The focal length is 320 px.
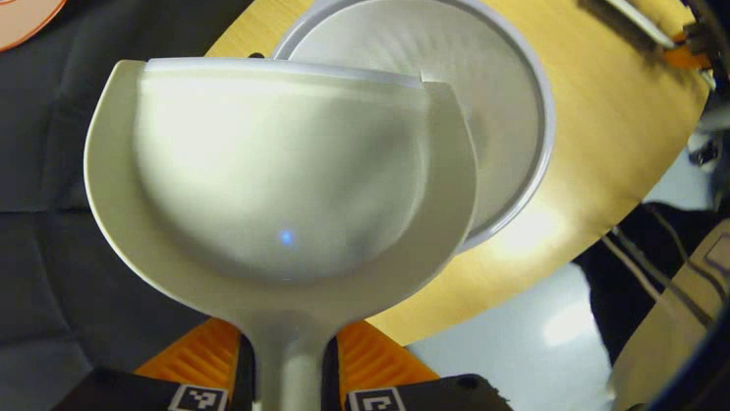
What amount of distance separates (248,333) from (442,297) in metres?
0.432

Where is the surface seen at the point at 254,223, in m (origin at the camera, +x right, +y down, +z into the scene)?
(-0.053, 0.011, 0.146)

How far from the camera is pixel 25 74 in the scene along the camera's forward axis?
18.4cm

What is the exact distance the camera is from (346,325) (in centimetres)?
11.8

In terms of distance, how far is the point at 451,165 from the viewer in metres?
0.160

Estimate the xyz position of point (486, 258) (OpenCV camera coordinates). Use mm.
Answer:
(192, 92, 457)

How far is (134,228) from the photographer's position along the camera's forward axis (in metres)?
0.113

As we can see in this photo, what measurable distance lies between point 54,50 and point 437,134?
464mm

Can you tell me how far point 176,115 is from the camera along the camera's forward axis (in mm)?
133

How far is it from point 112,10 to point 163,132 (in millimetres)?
335

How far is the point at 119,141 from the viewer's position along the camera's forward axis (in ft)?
0.380

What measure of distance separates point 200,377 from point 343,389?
4.4 cm

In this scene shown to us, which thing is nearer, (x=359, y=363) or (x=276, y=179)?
(x=359, y=363)

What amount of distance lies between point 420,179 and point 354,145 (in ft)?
0.136

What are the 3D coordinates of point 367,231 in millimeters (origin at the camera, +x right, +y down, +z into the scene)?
(2, 15, 160)

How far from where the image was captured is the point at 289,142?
150 mm

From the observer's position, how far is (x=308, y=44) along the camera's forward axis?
26.6cm

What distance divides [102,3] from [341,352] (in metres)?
0.474

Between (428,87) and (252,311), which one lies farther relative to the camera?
(428,87)

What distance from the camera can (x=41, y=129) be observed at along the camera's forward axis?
273mm
